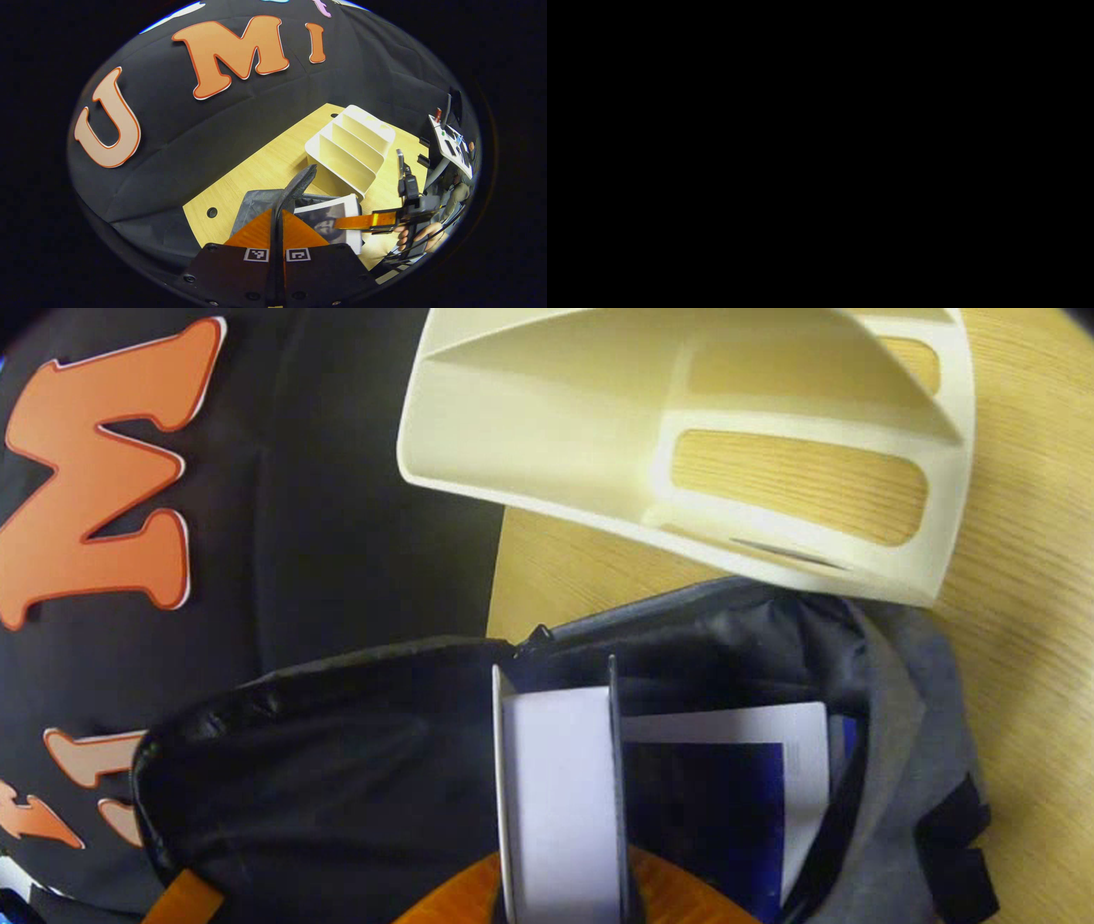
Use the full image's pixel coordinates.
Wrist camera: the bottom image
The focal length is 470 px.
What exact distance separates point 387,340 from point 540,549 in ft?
1.236

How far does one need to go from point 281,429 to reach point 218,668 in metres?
0.307

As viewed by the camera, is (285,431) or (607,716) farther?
(285,431)

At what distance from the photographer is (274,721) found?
169 mm

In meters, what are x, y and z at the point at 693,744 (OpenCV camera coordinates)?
(0.071, 0.069, 0.202)

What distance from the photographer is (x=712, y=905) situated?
3.39 inches

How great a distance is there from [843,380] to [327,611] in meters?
0.523

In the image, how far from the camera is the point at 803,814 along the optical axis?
0.481ft

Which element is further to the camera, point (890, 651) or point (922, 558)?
point (922, 558)

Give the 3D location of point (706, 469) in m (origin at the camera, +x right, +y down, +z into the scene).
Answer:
(0.103, -0.111, 0.271)

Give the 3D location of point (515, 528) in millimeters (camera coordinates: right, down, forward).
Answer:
(-41, -127, 566)

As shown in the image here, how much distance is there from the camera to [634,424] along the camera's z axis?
0.963ft

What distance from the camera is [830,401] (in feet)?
0.605

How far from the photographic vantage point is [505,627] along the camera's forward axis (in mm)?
573

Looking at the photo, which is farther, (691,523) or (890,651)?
(691,523)

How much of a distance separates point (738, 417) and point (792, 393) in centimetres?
4.3

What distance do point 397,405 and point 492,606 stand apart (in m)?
0.325

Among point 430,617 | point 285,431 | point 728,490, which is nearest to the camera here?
point 728,490

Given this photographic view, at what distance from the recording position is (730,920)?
0.254 feet

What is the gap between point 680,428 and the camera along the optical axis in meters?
0.286

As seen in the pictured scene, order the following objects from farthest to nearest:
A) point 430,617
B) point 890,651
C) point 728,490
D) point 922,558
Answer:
point 430,617
point 728,490
point 922,558
point 890,651

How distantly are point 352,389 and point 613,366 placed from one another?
35.4 centimetres

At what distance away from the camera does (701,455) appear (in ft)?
0.898
